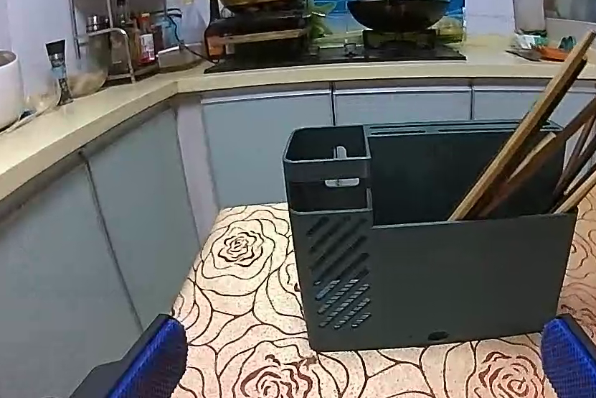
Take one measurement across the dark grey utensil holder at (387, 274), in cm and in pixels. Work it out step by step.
Physical size ≈ 17.1 cm
Edge pixels: (425, 123), (439, 342)
Size in pixels = √((439 - 425)² + (342 - 123)²) = 219 px
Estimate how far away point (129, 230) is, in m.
0.891
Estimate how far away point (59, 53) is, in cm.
95.9
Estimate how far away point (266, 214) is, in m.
0.575
